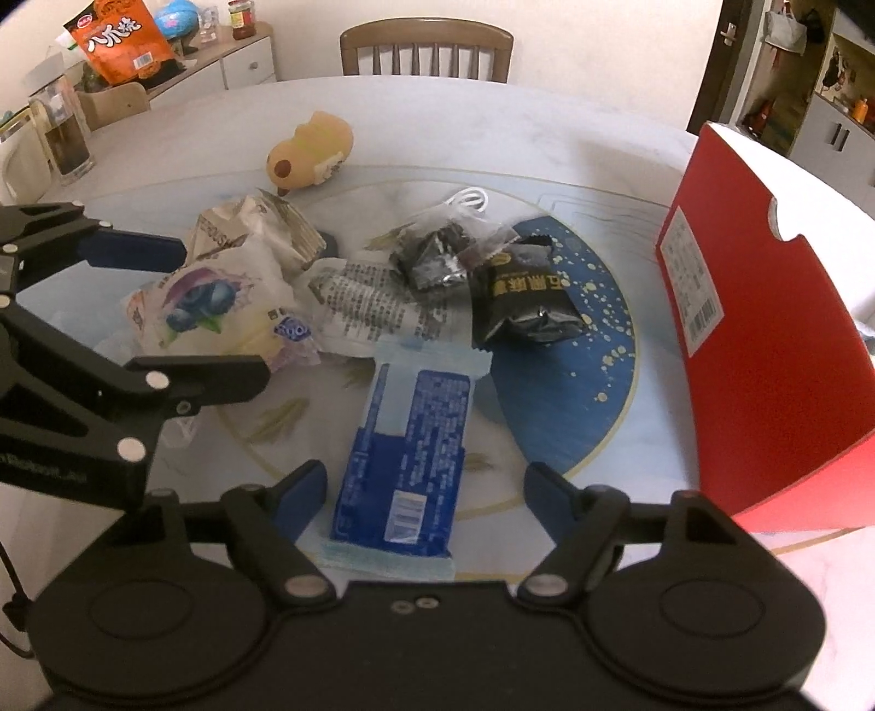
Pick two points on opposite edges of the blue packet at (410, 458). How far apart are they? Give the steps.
True size: about 4.2 cm
Opposite edges: (353, 448), (461, 467)
Size in pixels = sqrt((461 - 353)^2 + (467 - 448)^2) = 110 px
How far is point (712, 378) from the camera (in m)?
0.129
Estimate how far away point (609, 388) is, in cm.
15.1
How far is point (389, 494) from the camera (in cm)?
11.8
